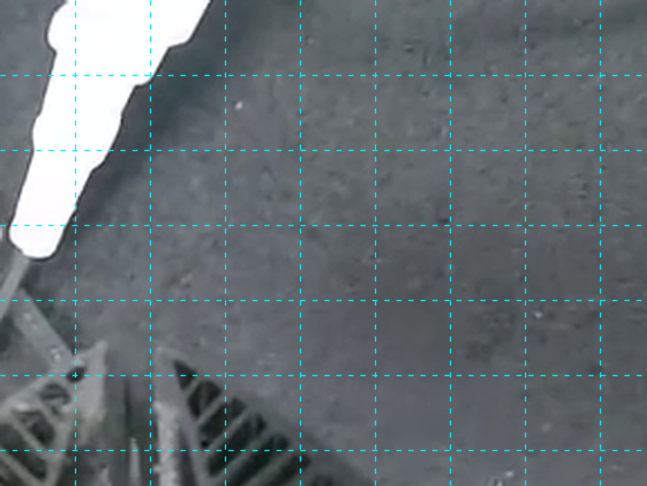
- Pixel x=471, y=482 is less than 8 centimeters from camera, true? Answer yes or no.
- no
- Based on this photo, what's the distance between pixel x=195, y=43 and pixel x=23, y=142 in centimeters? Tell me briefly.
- A string stretched from pixel x=195, y=43 to pixel x=23, y=142 would measure 3.1 centimeters.
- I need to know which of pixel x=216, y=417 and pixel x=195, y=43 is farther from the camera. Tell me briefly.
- Between pixel x=216, y=417 and pixel x=195, y=43, the more distant from the lens is pixel x=195, y=43.
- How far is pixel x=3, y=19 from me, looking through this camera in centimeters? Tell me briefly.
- In this image, the depth of pixel x=3, y=19 is roughly 14.7 centimeters.
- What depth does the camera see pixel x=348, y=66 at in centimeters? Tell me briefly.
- The camera is separated from pixel x=348, y=66 by 15.9 centimeters.
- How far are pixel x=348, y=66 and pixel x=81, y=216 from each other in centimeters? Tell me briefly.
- Taking depth into account, pixel x=348, y=66 and pixel x=81, y=216 are 4.8 centimeters apart.
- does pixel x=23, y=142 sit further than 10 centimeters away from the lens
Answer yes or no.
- yes
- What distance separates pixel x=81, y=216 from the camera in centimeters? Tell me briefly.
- The range from the camera to pixel x=81, y=216 is 16.0 centimeters.
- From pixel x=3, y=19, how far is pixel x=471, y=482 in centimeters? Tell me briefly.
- As the crow flies, pixel x=3, y=19 to pixel x=471, y=482 is 11.6 centimeters.
